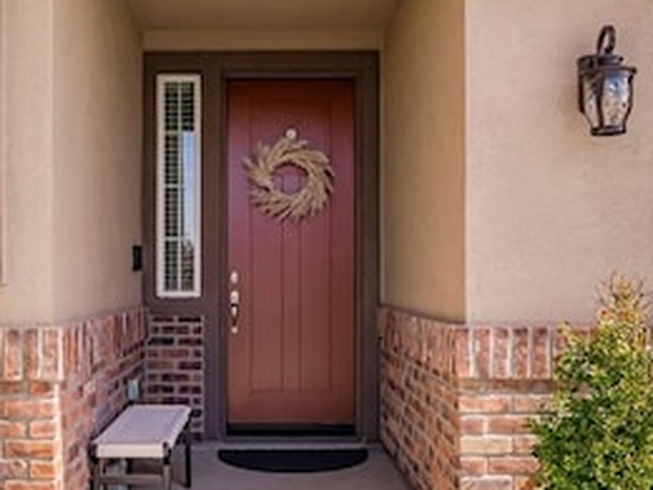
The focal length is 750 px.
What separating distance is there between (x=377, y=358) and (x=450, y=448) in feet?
6.55

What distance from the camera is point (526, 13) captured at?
3222mm

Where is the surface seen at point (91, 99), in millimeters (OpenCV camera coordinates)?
(-1218, -747, 3792)

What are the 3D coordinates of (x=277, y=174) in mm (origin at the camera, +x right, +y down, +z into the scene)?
(-382, -518, 5573)

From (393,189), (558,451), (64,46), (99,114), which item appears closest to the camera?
(558,451)

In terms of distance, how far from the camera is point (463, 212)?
322cm

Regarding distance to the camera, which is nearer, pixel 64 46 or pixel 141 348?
pixel 64 46

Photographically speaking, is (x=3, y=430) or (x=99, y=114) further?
(x=99, y=114)

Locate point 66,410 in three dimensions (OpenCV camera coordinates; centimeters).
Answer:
(-114, 73, 317)

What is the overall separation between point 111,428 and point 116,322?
2.17 ft

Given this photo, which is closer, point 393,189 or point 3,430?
point 3,430

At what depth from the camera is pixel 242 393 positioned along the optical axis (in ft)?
18.0

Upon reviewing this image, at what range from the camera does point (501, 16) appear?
10.6ft

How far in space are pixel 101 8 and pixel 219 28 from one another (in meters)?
1.38

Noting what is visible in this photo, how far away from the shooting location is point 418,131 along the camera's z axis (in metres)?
4.17

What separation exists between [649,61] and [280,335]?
3173 mm

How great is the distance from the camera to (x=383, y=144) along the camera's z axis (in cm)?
536

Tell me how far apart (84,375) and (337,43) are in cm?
311

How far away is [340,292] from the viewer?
5.57 m

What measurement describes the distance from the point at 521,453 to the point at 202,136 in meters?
3.30

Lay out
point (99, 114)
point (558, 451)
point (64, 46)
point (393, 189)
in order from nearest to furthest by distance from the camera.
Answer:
1. point (558, 451)
2. point (64, 46)
3. point (99, 114)
4. point (393, 189)

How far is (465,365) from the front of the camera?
3.10 metres

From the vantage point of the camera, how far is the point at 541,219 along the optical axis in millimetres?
3197
